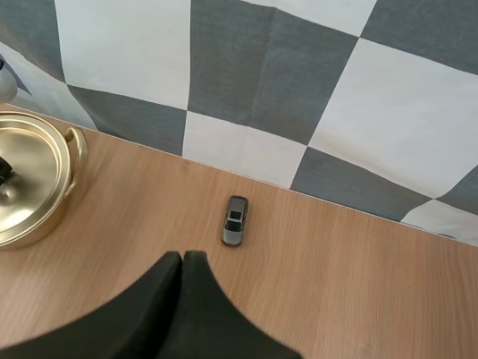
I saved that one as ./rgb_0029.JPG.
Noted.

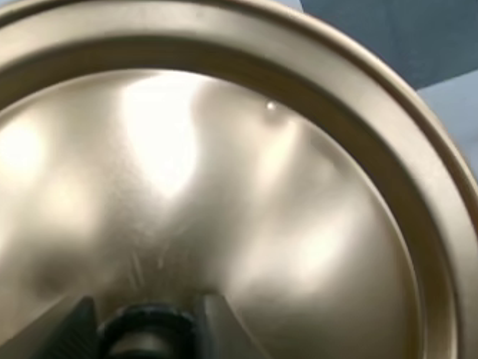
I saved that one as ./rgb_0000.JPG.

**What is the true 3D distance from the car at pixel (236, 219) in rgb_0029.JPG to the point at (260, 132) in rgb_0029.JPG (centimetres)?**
11.1 cm

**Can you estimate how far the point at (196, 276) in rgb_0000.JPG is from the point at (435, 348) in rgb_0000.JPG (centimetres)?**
6.7 cm

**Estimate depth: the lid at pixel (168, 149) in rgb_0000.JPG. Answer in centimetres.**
15.0 cm

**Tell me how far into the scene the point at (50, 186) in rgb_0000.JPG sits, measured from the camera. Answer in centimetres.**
14.8 cm

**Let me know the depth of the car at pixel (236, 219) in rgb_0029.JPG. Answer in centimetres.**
43.1 cm

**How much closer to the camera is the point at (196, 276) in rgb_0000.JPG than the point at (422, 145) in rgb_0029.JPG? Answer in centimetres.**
20.7 cm

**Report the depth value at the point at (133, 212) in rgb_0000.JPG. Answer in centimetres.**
14.9 cm

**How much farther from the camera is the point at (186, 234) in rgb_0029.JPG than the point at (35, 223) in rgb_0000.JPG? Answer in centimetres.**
29.0 cm

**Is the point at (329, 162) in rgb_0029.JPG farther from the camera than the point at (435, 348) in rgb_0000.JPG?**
yes

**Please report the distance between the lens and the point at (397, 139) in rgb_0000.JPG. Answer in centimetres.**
15.0 cm

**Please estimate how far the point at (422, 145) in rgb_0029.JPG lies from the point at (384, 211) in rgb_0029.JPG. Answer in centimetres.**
13.8 cm

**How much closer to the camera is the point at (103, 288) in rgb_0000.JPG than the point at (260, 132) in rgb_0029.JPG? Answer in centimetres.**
28.3 cm

